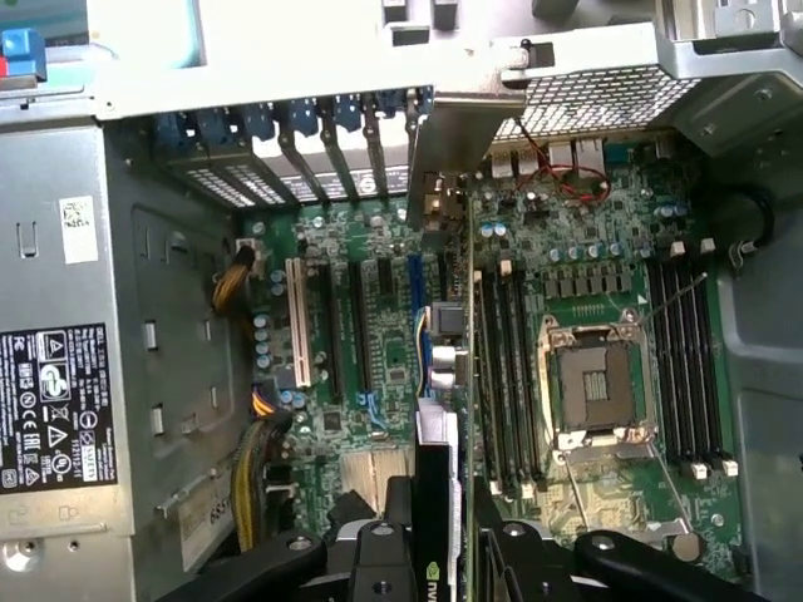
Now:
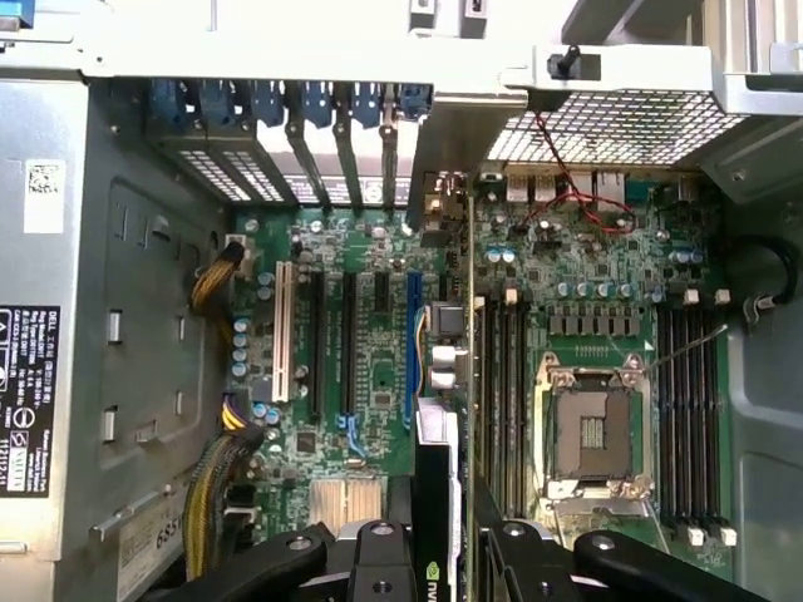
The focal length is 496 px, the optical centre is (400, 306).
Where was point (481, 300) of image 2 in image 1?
[478, 274]
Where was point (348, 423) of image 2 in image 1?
[367, 400]
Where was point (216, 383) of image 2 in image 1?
[244, 375]
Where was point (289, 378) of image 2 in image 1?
[309, 364]
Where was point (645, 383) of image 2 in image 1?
[641, 334]
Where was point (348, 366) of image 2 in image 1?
[362, 348]
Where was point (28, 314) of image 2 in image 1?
[79, 332]
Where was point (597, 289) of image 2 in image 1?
[588, 250]
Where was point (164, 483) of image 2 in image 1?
[210, 467]
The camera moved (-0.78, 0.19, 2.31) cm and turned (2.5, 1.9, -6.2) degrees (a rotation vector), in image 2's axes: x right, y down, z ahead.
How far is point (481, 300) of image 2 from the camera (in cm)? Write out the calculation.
In image 1: (478, 274)
Lens distortion: small
With the camera's turn undone = (478, 274) rotated by (-2.5, -1.9, 6.2) degrees = (463, 303)
Disparity in x = 463 − 481 = -18 px
Pixels from centre = 463 − 400 = 63 px
Depth = (focal length × move right − pixels from centre × move ahead) / disparity = (496 × (-0.78) − 63 × 2.31) / (-18) = (-386.88 − 145.53) / (-18) = -532.41 / (-18) = 29.6 cm
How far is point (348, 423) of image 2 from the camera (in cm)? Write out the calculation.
In image 1: (367, 400)
Lens distortion: small
With the camera's turn undone = (367, 400) rotated by (-2.5, -1.9, 6.2) degrees = (339, 418)
Disparity in x = 339 − 348 = -9 px, too small to triangulate
Estimated depth ≈ 30.0 cm
